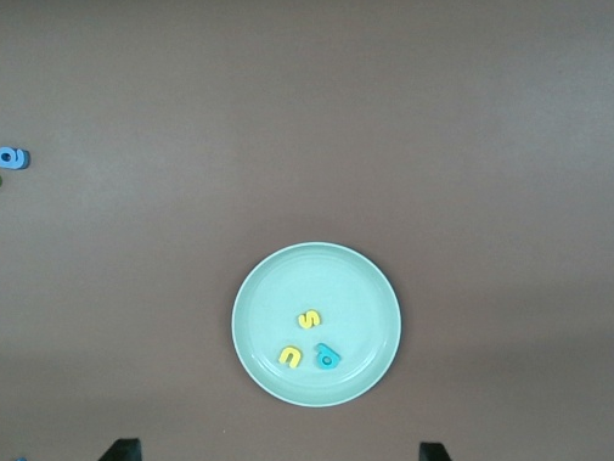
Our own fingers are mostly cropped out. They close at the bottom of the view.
Operator: Along the tool's pointing axis, how far past the tip is the blue plate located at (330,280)? Tell me briefly.
Robot: Close to 0.403 metres.
Operator: Report the horizontal and vertical correction that brings the gripper in line with the blue plate. Tell me briefly.
Robot: It needs 0.032 metres to the right and 0.015 metres up.
